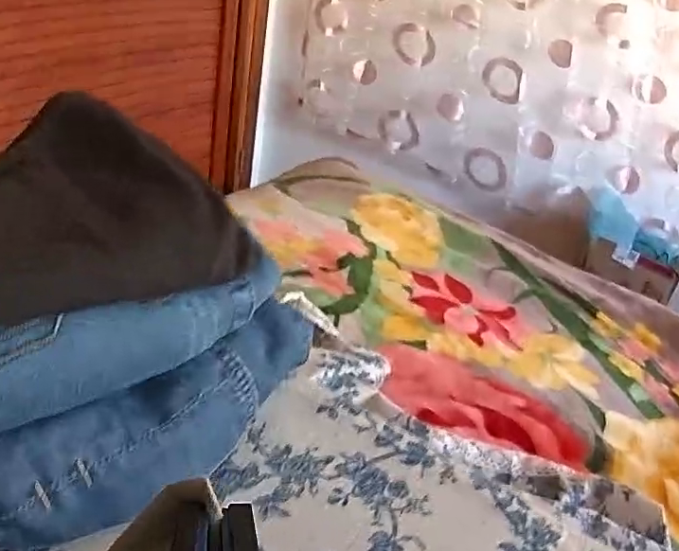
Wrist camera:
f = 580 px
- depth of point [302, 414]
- Roughly 30.6 centimetres.
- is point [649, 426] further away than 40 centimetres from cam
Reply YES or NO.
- YES
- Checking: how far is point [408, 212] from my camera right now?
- That's 123.4 centimetres.
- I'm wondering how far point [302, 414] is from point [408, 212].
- ~96.5 centimetres
